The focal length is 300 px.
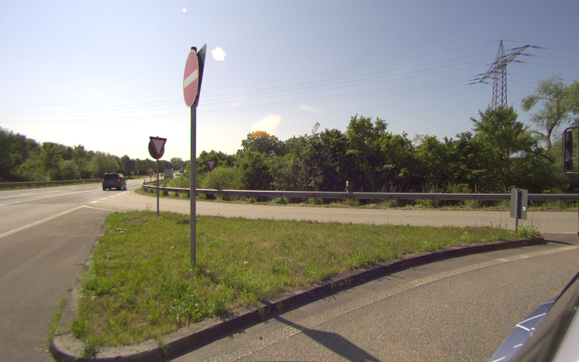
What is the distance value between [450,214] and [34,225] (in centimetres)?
1493

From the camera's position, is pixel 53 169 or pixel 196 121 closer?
pixel 196 121

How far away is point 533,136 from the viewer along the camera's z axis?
93.5 ft

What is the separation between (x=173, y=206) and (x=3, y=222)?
6548 mm

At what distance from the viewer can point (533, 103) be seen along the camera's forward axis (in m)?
34.0

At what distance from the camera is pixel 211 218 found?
9962mm

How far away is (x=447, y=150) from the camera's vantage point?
2360cm

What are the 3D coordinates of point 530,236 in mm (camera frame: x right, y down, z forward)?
(5709, 1311, 6981)

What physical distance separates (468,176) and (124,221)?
2165 cm

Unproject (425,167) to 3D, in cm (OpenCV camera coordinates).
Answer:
(1017, -72, 2186)

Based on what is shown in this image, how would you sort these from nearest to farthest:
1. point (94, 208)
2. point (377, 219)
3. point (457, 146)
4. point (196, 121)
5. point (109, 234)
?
point (196, 121), point (109, 234), point (377, 219), point (94, 208), point (457, 146)

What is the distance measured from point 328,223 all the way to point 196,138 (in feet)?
18.5

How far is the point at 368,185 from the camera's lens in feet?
82.5

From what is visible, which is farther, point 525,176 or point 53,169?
point 53,169

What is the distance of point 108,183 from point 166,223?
29.7m

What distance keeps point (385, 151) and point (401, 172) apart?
2.19m

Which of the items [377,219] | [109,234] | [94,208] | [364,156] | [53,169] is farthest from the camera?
[53,169]

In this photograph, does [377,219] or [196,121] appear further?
[377,219]

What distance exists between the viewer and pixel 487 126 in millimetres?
26180

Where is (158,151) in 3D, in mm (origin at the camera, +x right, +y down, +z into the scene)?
(-4505, -897, 10590)

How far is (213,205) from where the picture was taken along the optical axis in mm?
16029

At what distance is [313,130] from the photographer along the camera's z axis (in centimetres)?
2226

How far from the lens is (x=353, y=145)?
885 inches
